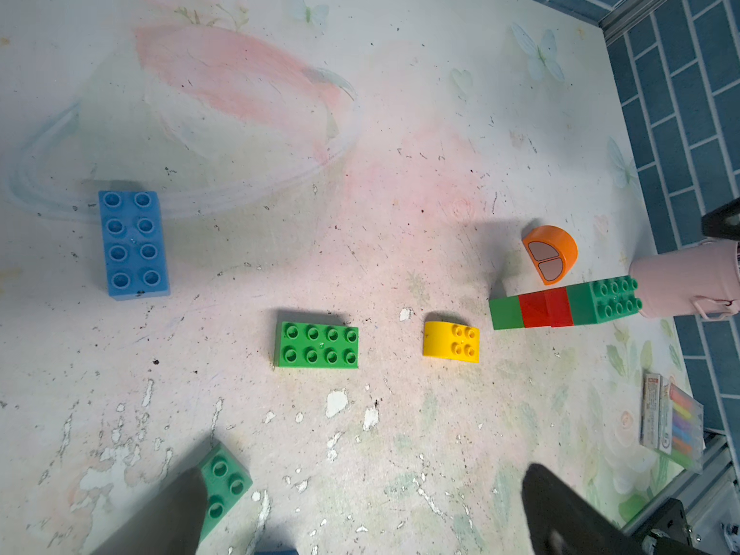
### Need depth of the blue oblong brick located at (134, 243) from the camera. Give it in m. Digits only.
0.206

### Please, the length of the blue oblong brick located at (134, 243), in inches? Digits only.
2.6

